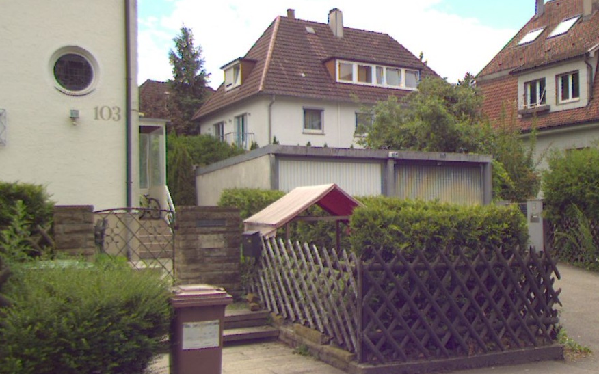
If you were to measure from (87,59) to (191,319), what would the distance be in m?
11.1

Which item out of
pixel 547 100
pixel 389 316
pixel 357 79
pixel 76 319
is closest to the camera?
pixel 76 319

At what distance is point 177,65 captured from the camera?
145 feet

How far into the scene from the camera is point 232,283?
925 cm

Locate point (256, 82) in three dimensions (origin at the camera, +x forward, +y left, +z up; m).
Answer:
(32.98, 2.00, 4.82)

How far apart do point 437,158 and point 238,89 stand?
62.4 ft

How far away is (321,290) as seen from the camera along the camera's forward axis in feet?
23.3

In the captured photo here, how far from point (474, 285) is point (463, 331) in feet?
1.59

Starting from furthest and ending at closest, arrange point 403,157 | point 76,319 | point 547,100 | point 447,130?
point 547,100 > point 447,130 > point 403,157 > point 76,319

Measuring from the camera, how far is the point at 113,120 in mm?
15291

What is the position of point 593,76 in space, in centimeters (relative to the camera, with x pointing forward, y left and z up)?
(2469, -1119, 406)

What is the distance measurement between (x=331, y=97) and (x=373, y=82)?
10.4 ft

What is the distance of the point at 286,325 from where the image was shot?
770 centimetres

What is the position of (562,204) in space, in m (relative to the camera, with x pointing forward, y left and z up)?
(15.48, -6.27, -0.39)

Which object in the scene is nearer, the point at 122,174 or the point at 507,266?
the point at 507,266

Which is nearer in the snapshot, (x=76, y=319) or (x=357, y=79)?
(x=76, y=319)

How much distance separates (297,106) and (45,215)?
25919mm

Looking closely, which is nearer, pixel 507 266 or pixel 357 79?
pixel 507 266

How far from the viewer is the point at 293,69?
34549mm

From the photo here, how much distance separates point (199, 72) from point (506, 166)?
92.9ft

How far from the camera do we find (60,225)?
7.88 m

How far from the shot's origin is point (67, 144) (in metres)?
14.9

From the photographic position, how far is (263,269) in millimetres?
8508
